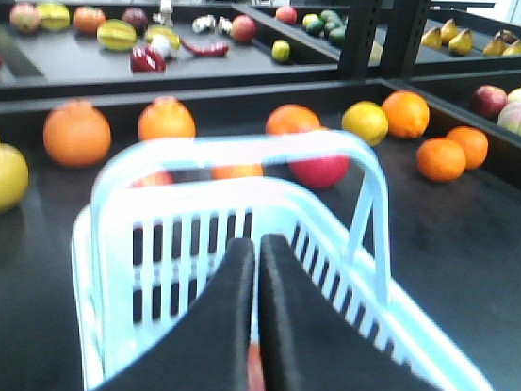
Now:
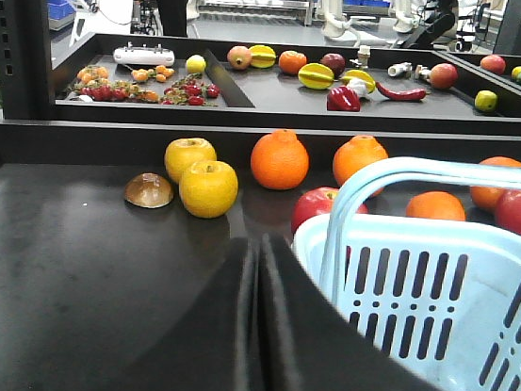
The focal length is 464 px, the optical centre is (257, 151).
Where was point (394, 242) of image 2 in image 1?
[183, 212]
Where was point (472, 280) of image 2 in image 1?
[258, 230]
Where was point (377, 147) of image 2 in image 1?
[180, 110]
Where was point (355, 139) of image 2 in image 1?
[157, 106]
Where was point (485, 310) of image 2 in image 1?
hidden
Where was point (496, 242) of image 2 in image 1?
[273, 194]
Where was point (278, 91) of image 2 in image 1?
[75, 55]
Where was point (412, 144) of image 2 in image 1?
[214, 102]
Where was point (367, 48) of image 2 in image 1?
[169, 4]
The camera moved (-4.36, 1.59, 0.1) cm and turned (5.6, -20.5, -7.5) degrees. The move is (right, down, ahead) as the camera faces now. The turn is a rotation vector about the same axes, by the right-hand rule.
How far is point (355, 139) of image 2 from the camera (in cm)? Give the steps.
Same point in image 1: (157, 106)
Lens distortion: small
Corrected for the turn = (157, 106) rotated by (-5.6, 20.5, 7.5) degrees = (328, 150)
Parallax in x = 328 - 355 = -27 px
Pixels from centre = 328 - 257 = 71 px
Depth = (focal length * move right - pixels from centre * move ahead) / parallax = (464 * (-4.36) - 71 * 0.1) / (-27) = (-2023.04 - 7.1) / (-27) = -2030.14 / (-27) = 75.2 cm
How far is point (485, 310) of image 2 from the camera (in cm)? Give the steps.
Same point in image 1: hidden, so can't triangulate
Depth by eye: about 40.3 cm
